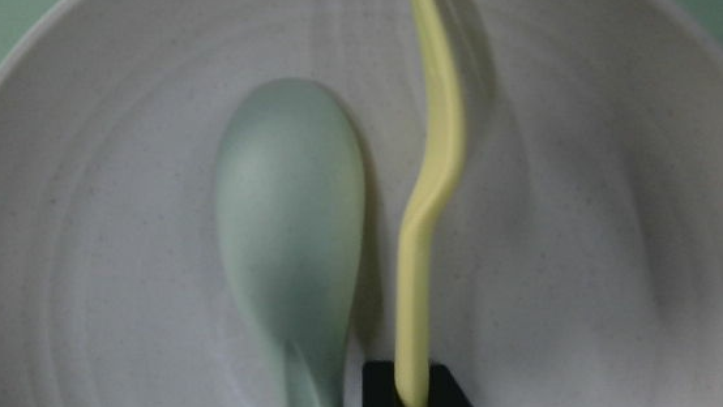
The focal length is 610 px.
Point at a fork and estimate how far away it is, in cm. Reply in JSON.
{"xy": [427, 197], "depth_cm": 14.6}
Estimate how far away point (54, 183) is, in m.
0.149
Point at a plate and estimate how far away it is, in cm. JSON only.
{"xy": [624, 262], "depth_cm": 14.7}
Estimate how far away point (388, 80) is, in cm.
14.8
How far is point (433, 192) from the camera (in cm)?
14.5
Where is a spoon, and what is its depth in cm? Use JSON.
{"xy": [291, 209], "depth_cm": 14.6}
